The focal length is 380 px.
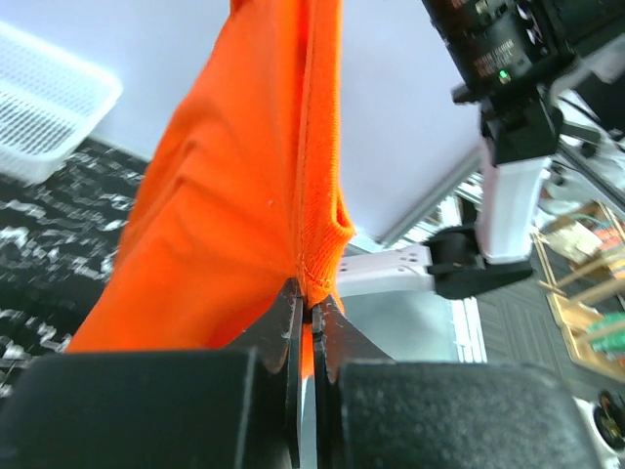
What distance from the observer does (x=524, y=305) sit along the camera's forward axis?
2458 millimetres

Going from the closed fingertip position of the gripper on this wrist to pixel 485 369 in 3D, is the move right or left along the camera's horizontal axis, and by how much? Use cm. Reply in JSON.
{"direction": "right", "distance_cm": 1.7}

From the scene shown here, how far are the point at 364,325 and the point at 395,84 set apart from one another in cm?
47.8

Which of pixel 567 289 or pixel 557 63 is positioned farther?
pixel 567 289

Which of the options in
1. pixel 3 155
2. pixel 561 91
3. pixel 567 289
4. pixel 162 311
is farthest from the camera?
pixel 567 289

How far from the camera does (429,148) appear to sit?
772 mm

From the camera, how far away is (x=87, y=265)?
0.610 m

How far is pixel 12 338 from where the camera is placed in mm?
510

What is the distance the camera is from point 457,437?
30 mm

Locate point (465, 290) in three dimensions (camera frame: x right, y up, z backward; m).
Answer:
(0.213, -0.074, -0.535)

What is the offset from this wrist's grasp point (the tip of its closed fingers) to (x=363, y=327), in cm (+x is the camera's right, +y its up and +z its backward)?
(10.6, -16.8, -64.8)

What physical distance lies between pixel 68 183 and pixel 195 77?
300 mm

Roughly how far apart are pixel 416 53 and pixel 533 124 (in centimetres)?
37.9

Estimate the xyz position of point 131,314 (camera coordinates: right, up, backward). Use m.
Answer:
(-0.092, -0.038, -0.190)

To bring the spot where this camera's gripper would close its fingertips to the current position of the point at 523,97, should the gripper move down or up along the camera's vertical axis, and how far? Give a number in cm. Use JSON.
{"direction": "up", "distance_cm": 13.8}

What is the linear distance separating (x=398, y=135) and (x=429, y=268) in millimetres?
339

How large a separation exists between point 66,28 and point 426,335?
0.936m

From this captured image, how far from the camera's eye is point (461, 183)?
802 mm

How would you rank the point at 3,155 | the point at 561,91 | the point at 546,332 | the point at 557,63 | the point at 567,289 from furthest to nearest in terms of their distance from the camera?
the point at 567,289 > the point at 546,332 > the point at 3,155 > the point at 561,91 > the point at 557,63

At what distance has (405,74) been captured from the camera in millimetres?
670

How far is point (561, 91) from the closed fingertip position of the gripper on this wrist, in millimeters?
316

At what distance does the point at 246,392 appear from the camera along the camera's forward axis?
35 millimetres

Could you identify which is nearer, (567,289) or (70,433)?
(70,433)

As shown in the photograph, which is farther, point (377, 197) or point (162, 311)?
point (377, 197)

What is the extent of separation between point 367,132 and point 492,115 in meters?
0.436

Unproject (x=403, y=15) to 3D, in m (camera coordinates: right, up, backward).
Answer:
(0.143, 0.354, -0.600)

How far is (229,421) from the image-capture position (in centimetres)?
3.3
